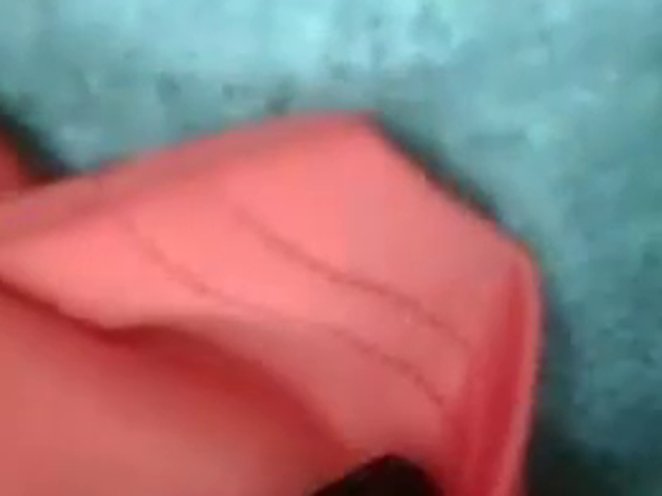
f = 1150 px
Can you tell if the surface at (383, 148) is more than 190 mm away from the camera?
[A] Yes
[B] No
B
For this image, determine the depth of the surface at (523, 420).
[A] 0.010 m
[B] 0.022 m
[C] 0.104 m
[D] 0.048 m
C
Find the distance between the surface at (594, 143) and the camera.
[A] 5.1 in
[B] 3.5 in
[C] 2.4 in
B
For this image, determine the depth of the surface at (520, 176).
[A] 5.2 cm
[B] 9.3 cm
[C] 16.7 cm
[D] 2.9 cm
B
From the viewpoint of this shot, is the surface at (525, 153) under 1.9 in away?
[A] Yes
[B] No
B
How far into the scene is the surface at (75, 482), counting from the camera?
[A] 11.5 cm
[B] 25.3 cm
A
